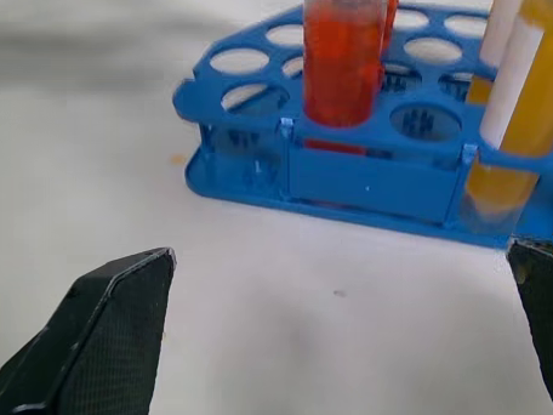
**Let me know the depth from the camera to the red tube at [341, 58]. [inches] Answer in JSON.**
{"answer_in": 7.1}

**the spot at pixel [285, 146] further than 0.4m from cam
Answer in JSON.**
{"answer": false}

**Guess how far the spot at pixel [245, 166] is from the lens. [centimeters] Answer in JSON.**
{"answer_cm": 23.8}

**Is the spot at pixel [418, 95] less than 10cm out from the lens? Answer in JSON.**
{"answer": false}

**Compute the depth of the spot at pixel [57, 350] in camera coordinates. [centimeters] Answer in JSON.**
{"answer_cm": 6.2}

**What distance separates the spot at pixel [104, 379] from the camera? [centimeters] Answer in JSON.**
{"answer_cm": 6.7}

